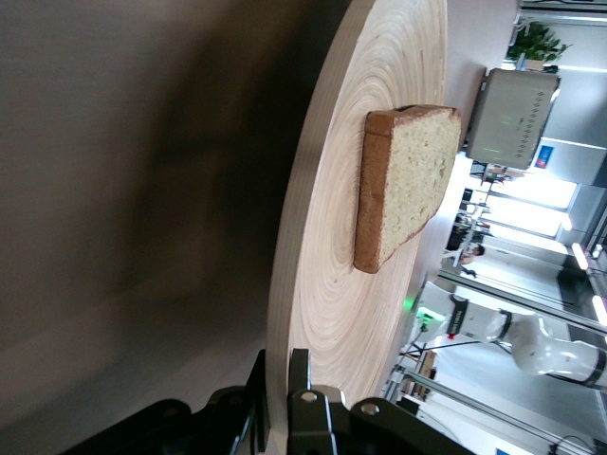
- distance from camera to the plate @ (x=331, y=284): 0.21m
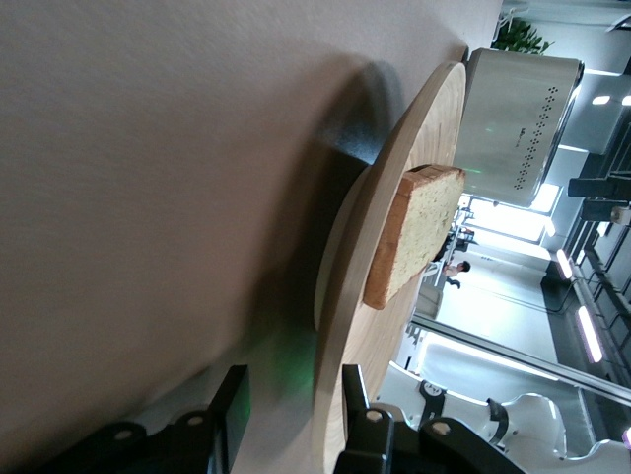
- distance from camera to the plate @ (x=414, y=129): 0.17m
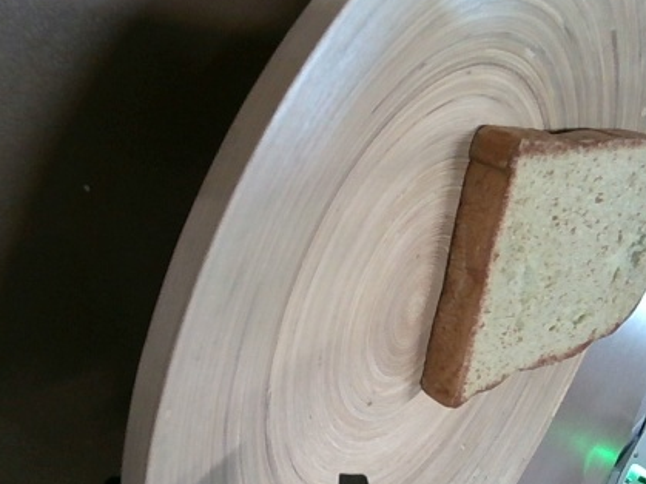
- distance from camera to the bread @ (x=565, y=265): 0.26m
